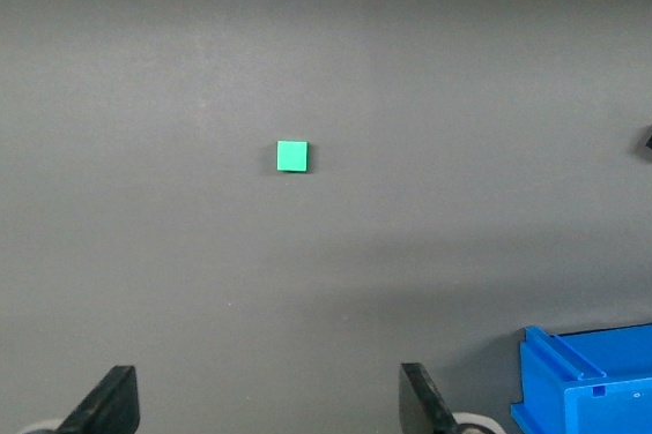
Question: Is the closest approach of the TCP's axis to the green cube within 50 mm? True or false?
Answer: false

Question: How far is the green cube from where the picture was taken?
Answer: 547 mm

